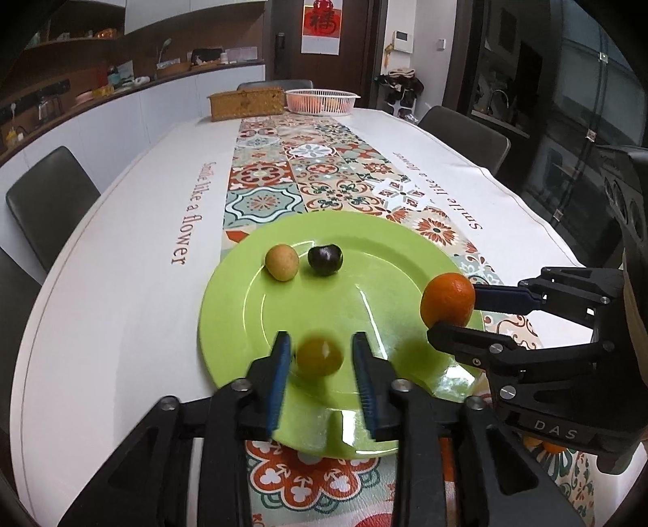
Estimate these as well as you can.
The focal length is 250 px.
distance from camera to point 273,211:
11.2 in
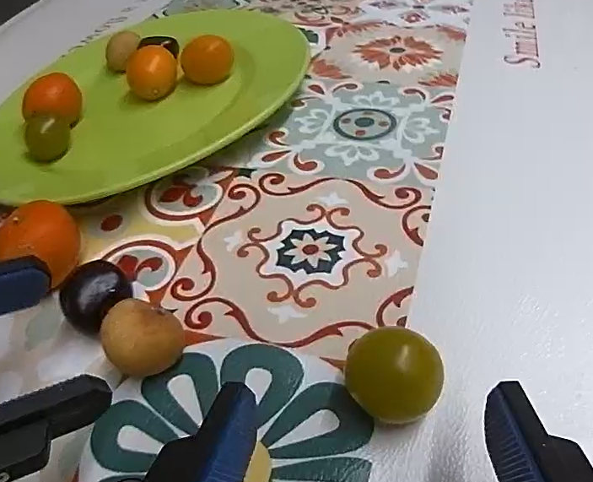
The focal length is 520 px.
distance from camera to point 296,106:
11.1 in
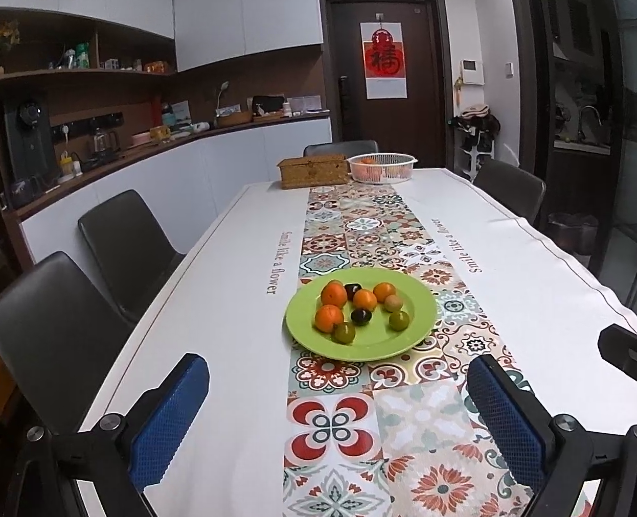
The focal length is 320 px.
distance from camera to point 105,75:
46.9 in
